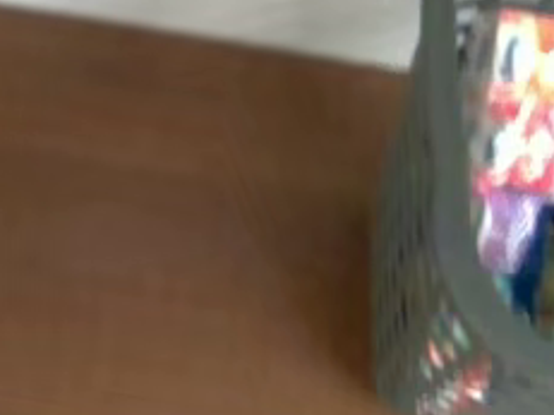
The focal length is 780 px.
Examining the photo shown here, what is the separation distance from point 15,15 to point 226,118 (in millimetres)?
222

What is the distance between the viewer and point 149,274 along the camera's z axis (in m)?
0.606

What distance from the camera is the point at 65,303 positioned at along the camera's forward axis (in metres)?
0.582

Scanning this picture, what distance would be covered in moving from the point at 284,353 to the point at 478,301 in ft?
0.947

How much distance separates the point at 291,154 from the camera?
68.3 centimetres

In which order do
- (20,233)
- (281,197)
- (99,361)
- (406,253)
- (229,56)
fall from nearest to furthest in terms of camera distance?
(406,253) < (99,361) < (20,233) < (281,197) < (229,56)

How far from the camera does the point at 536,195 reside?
1.645 feet

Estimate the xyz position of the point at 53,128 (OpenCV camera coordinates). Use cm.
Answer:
(-19.2, -6.8, 65.6)

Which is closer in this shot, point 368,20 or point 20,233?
point 20,233

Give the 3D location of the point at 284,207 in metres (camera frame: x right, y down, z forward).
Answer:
(0.005, 0.000, 0.656)

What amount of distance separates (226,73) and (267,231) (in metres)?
0.165

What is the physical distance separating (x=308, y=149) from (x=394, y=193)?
19.3cm

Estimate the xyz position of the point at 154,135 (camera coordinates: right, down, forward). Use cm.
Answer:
(-10.7, -6.2, 67.0)

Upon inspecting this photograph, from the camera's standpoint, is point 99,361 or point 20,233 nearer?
point 99,361

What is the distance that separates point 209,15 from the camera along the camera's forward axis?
705 millimetres

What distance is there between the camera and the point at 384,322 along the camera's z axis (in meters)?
0.539

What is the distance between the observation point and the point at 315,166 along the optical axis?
68.1cm

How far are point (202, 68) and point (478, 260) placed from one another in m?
0.438

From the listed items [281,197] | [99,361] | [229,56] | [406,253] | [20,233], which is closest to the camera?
[406,253]

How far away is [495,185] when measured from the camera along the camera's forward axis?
0.499 m

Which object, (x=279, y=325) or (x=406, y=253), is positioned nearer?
(x=406, y=253)

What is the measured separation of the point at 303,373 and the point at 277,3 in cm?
32.0

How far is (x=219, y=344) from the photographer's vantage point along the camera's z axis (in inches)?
23.17
